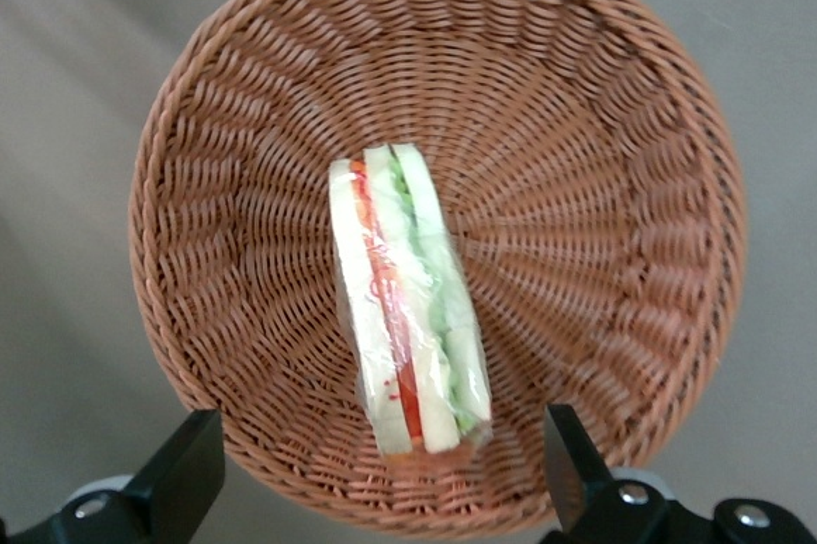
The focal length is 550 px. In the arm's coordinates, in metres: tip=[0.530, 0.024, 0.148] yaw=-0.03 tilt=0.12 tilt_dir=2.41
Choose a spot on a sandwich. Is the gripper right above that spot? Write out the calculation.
Sandwich: at (408, 298)
Spot straight below the gripper: (399, 340)
Error right in the picture ≈ 0.002 m
Error up in the picture ≈ 0.014 m
Picture right, in the arm's axes = (cos(yaw), sin(yaw)) = (cos(-0.03), sin(-0.03)) = (1.000, -0.030)
Picture up, in the arm's axes = (-sin(yaw), cos(yaw)) = (0.030, 1.000)
Move = error right * picture right + error up * picture up = 0.002 * (1.000, -0.030) + 0.014 * (0.030, 1.000) = (0.002, 0.014) m
New position = tip + move = (0.530, 0.024) + (0.002, 0.014) = (0.532, 0.038) m
Distance to move = sqrt(0.002^2 + 0.014^2) = 0.014 m
Lined up (within 0.02 m)? 0.014 < 0.02, so yes
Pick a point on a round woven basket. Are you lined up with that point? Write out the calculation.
Round woven basket: at (556, 124)
Spot straight below the gripper: (399, 340)
Error right in the picture ≈ 0.072 m
Error up in the picture ≈ 0.088 m
Picture right, in the arm's axes = (cos(yaw), sin(yaw)) = (cos(-0.03), sin(-0.03)) = (1.000, -0.030)
Picture up, in the arm's axes = (-sin(yaw), cos(yaw)) = (0.030, 1.000)
Move = error right * picture right + error up * picture up = 0.072 * (1.000, -0.030) + 0.088 * (0.030, 1.000) = (0.075, 0.086) m
New position = tip + move = (0.530, 0.024) + (0.075, 0.086) = (0.605, 0.110) m
Distance to move = sqrt(0.075^2 + 0.086^2) = 0.114 m
Lined up (within 0.02 m)? 0.114 >= 0.02, so no
